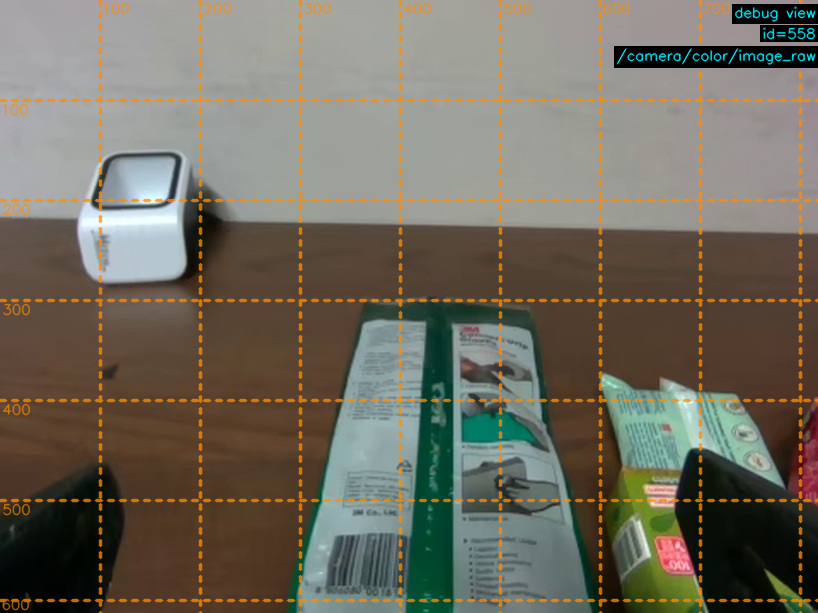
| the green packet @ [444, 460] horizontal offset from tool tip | right by 29 millimeters |
